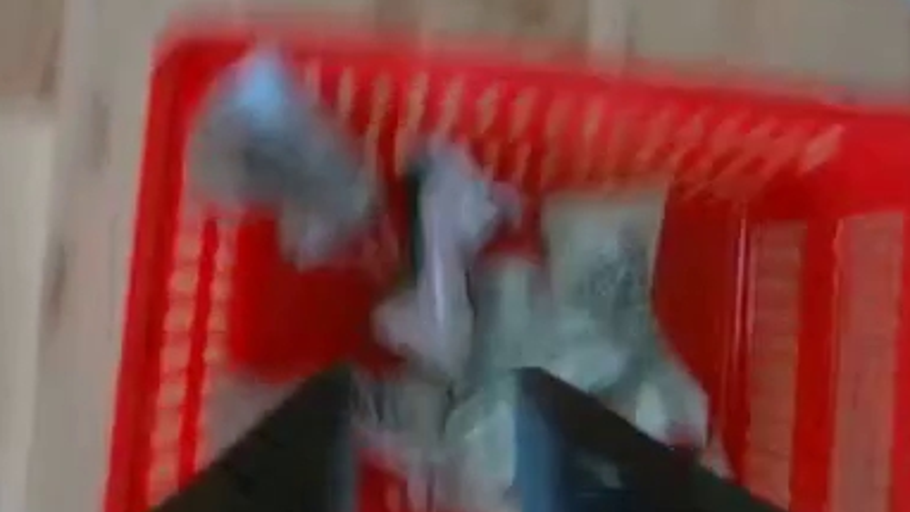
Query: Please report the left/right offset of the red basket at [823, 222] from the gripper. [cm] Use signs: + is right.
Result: +8.9
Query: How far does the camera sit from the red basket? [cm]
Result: 17.1
